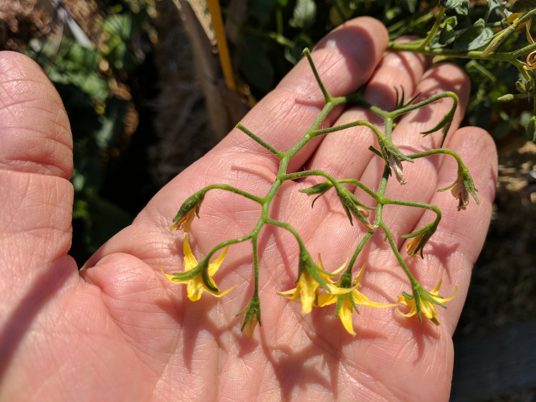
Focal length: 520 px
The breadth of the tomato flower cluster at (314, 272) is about 8.6 centimeters.
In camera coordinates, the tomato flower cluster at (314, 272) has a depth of 13.8 centimeters.
